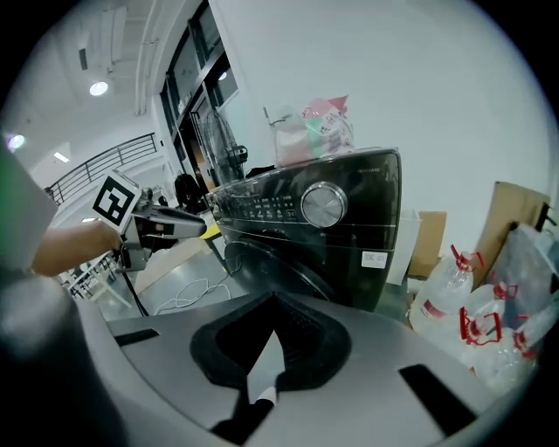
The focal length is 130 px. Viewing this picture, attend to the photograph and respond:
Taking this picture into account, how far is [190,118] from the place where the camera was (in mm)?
1992

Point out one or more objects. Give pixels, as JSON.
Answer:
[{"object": "round dark door", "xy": [266, 262]}]

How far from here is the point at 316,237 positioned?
22.7cm

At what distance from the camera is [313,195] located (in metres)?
0.18

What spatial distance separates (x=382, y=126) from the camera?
1.629 feet

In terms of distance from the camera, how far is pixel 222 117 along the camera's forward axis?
5.150ft

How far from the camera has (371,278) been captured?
196 millimetres

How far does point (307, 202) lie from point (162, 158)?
524.0cm

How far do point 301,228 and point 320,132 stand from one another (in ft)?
0.54

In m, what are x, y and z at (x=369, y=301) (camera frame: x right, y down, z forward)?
(0.197, 0.159, 0.221)

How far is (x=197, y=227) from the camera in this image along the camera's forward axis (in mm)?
213

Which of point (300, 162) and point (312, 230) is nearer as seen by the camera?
point (300, 162)

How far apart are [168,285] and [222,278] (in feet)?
2.92

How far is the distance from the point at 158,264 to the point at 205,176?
2.08 metres

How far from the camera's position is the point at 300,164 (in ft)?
0.61

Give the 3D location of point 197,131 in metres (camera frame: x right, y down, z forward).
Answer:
(-1.521, -1.860, 2.006)

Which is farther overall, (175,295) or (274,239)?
(175,295)
